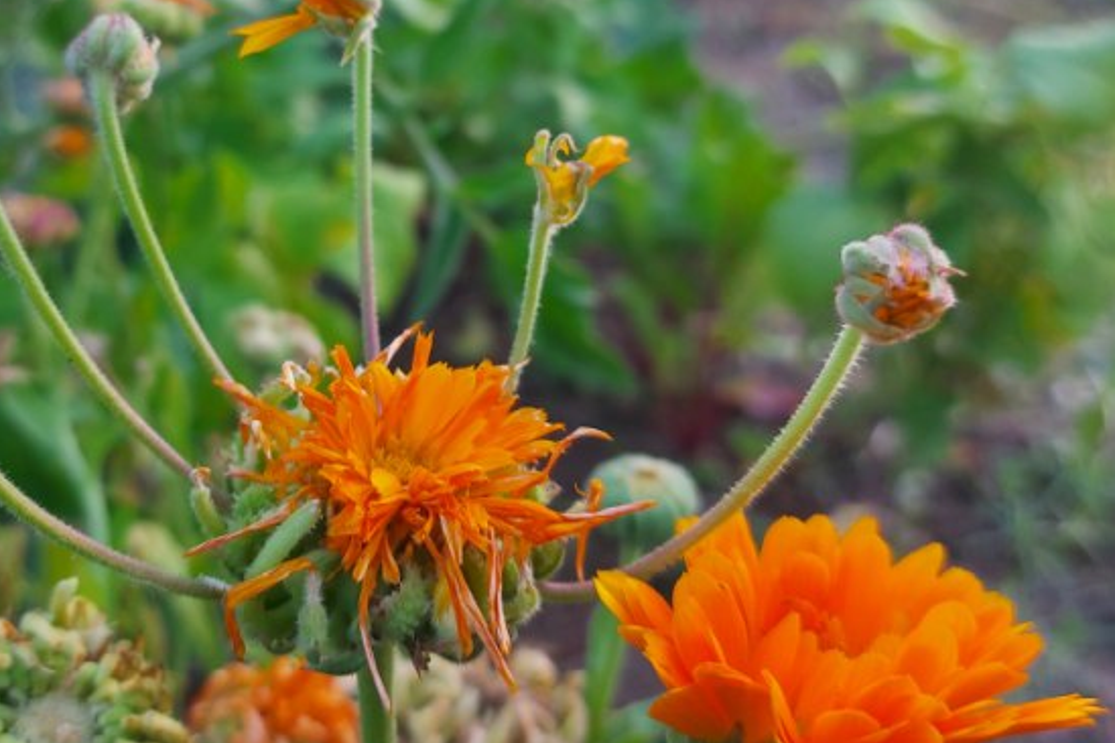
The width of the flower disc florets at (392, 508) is 0.05 metres.
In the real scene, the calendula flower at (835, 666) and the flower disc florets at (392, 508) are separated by 0.05 metres, point to point.
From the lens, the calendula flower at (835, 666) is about 0.26 metres away.
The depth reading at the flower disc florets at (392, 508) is 0.26 metres.
